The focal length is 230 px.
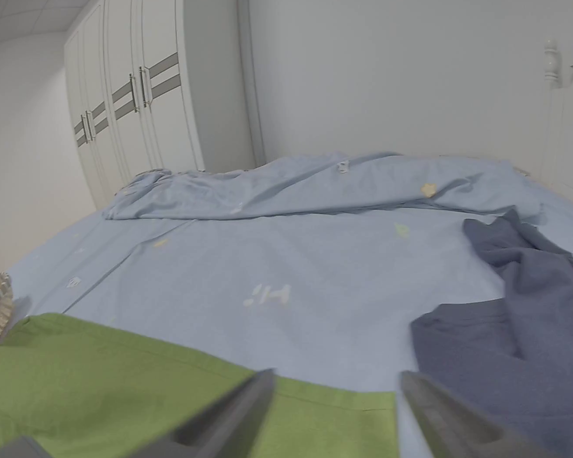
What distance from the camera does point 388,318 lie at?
0.17m

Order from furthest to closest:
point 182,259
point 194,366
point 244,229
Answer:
point 244,229 > point 182,259 > point 194,366

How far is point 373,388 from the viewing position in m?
0.12

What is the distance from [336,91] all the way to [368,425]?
1484 millimetres

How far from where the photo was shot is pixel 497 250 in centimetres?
19.0

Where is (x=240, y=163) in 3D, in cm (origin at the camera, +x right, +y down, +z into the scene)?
(-29.9, -41.7, 146.7)

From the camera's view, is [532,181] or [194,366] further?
[532,181]

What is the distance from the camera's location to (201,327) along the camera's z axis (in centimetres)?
20.2

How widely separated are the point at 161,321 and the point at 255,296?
0.344 ft

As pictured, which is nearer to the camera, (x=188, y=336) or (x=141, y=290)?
(x=188, y=336)

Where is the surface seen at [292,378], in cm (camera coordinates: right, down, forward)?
(0.0, 10.2, 13.7)

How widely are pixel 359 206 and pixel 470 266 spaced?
0.23 meters

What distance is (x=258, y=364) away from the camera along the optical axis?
0.510ft

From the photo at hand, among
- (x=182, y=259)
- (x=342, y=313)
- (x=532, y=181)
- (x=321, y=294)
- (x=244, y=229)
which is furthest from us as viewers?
(x=532, y=181)

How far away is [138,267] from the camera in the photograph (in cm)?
34.5

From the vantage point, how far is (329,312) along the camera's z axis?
0.631 feet

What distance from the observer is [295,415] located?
0.11 m

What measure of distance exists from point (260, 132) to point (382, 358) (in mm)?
1593

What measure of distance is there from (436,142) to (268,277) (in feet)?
4.35

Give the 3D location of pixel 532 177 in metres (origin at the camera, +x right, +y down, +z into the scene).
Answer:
(0.942, -0.252, 0.568)

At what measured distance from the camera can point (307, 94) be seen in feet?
4.29

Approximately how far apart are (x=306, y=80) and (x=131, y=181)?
1091 mm

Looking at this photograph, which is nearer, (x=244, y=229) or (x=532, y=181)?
(x=244, y=229)
